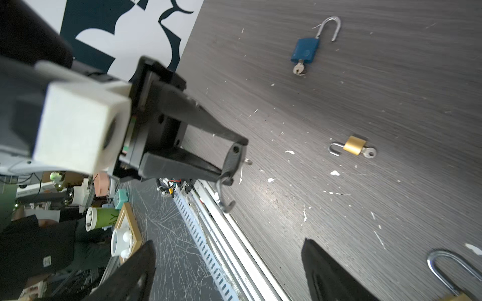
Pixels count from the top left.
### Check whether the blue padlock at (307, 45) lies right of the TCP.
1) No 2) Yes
2

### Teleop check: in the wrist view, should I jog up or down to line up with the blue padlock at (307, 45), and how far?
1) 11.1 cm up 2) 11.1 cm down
1

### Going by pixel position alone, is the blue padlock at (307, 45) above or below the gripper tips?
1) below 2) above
2

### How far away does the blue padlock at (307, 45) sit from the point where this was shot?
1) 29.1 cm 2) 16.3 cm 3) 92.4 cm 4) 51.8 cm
1

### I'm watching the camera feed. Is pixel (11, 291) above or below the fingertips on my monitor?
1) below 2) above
1

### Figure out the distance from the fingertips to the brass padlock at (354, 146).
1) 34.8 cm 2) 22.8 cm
2

